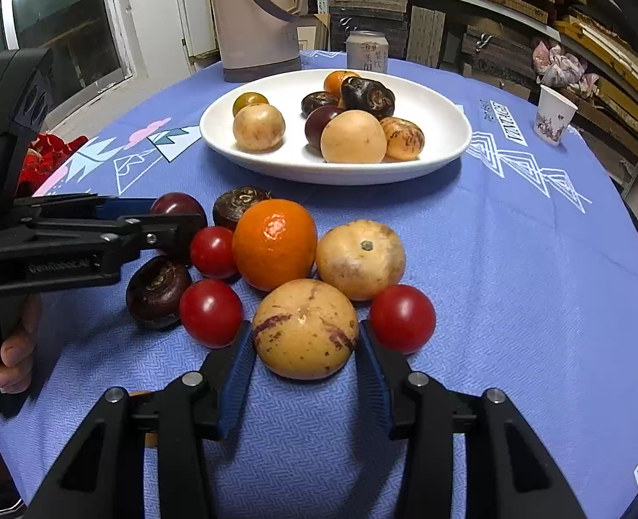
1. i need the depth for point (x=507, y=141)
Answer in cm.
The camera sees point (x=507, y=141) at a depth of 26.0 cm.
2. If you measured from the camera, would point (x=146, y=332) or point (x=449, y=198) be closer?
For point (x=146, y=332) versus point (x=449, y=198), closer to the camera is point (x=146, y=332).
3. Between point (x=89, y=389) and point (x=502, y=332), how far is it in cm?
The 3D distance between point (x=502, y=332) and point (x=89, y=389) comes to 24.0 cm.
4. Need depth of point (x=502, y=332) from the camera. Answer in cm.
Point (x=502, y=332) appears at a camera distance of 12.2 cm.
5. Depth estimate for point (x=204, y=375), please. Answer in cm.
The photo places point (x=204, y=375) at a depth of 7.4 cm.
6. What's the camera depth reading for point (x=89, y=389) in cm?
The depth of point (x=89, y=389) is 10.0 cm.
